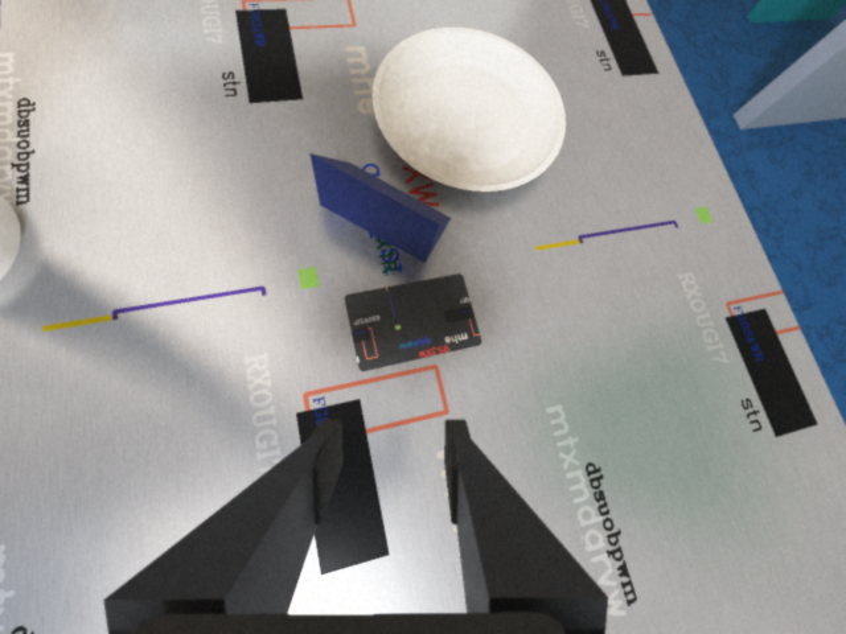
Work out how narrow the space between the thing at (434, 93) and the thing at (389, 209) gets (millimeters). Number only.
18

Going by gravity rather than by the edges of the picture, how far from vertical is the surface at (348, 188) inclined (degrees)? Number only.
0

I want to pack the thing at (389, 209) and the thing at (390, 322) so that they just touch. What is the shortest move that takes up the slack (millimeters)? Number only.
13

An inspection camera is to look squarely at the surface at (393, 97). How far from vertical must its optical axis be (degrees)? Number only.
25

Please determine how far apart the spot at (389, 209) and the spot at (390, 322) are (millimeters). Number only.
75

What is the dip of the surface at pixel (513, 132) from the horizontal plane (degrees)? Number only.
0

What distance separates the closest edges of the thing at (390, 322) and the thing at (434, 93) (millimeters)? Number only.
62

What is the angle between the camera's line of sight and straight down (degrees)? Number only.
18

